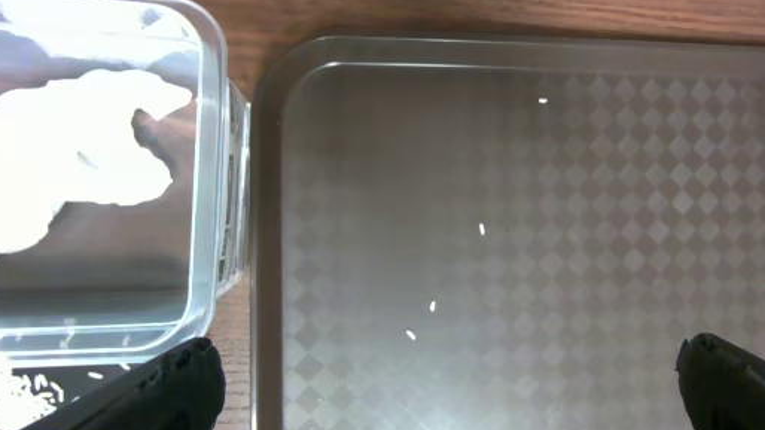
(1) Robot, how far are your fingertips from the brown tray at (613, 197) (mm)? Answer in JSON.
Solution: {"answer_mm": 232}
